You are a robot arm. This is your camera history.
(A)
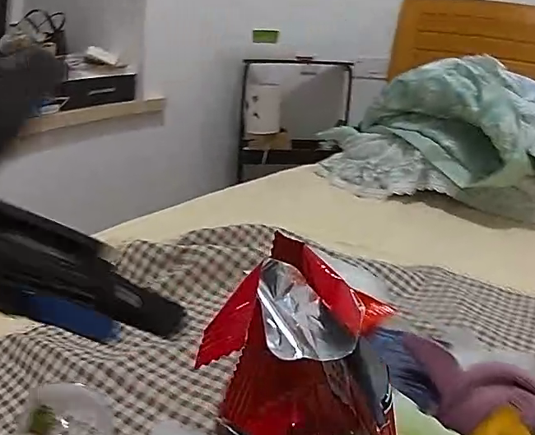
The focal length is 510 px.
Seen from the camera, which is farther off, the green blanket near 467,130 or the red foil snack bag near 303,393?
The green blanket
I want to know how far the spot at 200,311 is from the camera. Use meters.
About 0.517 metres
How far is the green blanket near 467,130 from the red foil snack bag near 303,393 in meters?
About 0.916 metres
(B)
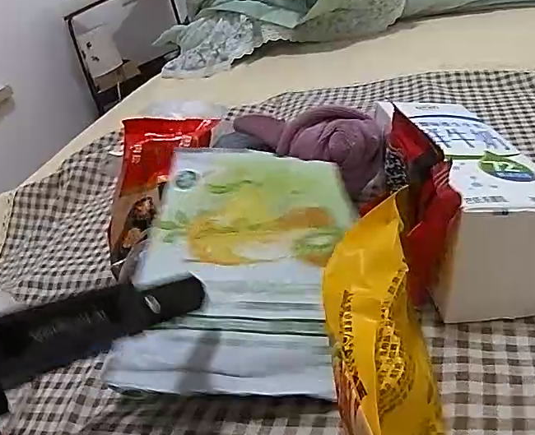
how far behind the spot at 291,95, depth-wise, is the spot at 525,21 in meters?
About 0.149 metres
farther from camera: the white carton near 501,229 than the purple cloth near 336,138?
No
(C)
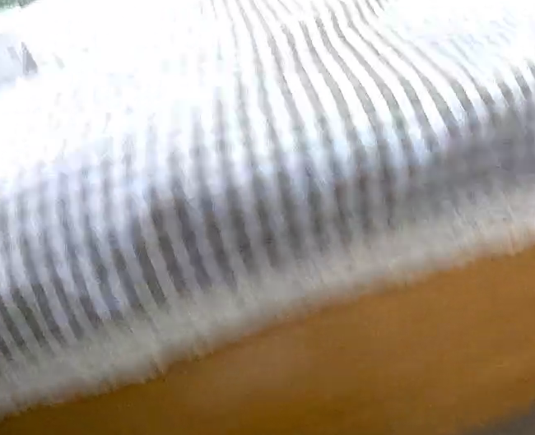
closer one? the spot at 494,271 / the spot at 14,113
The spot at 494,271
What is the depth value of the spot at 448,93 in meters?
About 0.254 metres
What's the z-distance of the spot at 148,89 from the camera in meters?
About 0.316 metres
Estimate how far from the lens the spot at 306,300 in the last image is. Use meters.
About 0.279 metres
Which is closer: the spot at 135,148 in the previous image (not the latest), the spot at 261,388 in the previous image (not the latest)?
The spot at 261,388 in the previous image (not the latest)
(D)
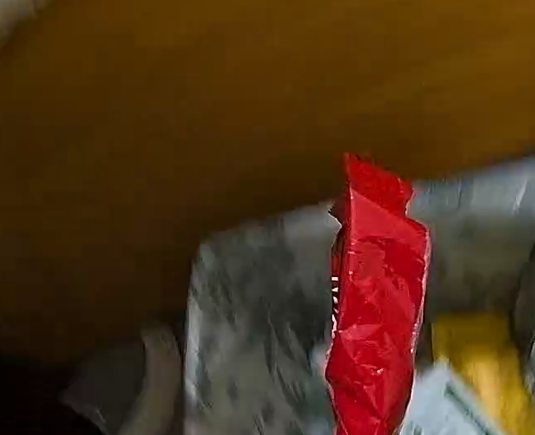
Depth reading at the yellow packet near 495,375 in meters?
About 0.301 metres
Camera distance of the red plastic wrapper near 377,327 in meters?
About 0.106 metres
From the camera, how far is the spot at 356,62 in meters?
About 0.269 metres
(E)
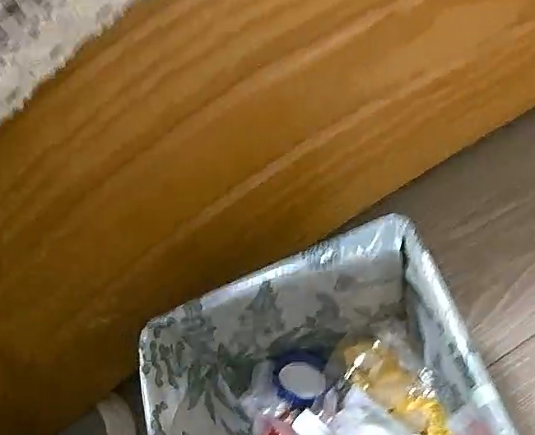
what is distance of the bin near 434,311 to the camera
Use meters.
About 0.279 metres
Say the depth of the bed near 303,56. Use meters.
About 0.312 metres
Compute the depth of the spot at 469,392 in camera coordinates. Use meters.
About 0.258 metres
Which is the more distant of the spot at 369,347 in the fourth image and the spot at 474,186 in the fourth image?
The spot at 474,186 in the fourth image
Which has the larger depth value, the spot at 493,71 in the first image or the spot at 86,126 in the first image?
The spot at 86,126 in the first image
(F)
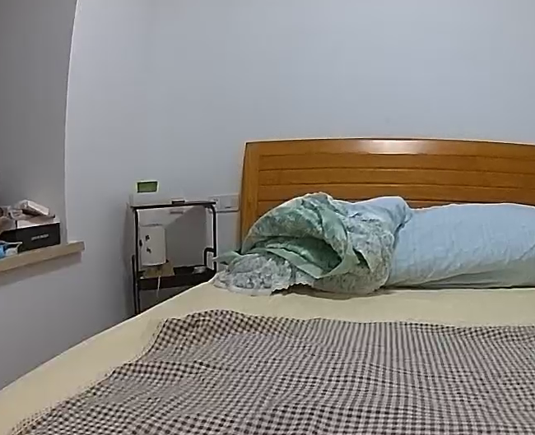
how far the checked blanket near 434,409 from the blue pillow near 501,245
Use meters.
About 1.153 metres
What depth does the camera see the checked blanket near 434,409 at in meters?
About 0.643 metres
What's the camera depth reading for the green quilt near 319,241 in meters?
About 1.608 metres
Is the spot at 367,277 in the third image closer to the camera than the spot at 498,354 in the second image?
No
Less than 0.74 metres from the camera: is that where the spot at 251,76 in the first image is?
No
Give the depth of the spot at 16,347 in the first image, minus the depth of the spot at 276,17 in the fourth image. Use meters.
0.221 metres
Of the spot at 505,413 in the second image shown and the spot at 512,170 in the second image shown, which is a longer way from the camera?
The spot at 512,170 in the second image shown
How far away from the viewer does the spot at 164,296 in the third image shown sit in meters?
About 0.259 metres
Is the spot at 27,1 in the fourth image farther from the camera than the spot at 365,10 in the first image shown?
No
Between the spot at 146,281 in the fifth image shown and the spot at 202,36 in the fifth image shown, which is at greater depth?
The spot at 146,281 in the fifth image shown
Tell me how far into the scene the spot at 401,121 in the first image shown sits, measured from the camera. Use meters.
About 1.041 metres
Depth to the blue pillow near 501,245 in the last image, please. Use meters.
About 1.627 metres
